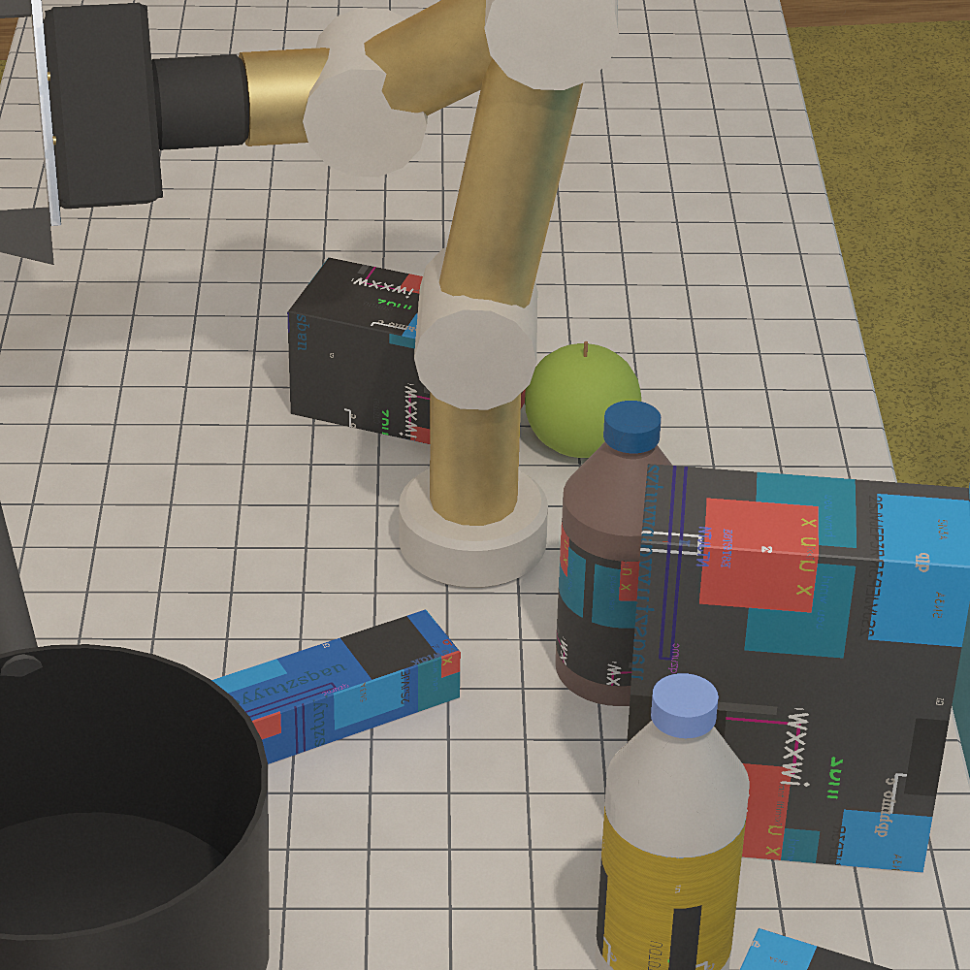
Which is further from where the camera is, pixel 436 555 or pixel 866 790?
pixel 436 555

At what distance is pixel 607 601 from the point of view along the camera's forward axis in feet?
4.54

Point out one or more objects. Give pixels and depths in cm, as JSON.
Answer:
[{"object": "bottle", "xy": [604, 556], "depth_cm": 136.7}]

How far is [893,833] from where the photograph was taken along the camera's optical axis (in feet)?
4.31

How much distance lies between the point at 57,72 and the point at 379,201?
20.47 inches

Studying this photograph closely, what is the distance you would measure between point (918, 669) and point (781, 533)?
99mm

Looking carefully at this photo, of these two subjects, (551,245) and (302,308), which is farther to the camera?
(551,245)

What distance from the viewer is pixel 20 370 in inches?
66.15

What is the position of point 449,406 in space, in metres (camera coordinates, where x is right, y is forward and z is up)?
(-0.020, 1.454, 0.044)

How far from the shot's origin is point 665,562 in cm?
122.4

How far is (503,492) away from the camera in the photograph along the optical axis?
1.49 m

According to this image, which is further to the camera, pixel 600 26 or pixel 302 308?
pixel 302 308

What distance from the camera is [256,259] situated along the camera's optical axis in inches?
70.63

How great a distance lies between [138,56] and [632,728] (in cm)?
44.5

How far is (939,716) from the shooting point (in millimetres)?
1264

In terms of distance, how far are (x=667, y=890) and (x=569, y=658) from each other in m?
0.24

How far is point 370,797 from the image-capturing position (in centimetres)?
136.6

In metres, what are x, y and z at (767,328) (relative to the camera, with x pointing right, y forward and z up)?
(0.191, 1.736, 0.106)
